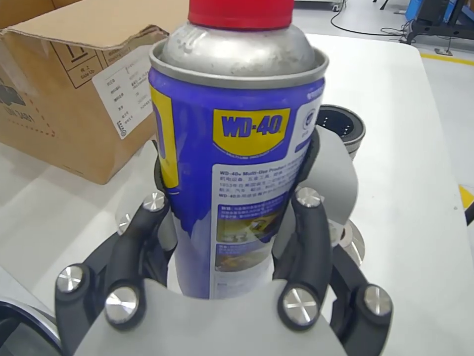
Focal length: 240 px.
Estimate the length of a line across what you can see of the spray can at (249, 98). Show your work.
True span ≈ 5.5 cm
Opposite edges: (154, 111), (323, 89)
Apparent span = √((323 - 154)² + (111 - 89)²) = 170 px
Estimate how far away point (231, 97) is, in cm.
6.5
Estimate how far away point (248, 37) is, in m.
0.07
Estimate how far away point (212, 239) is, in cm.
9.7
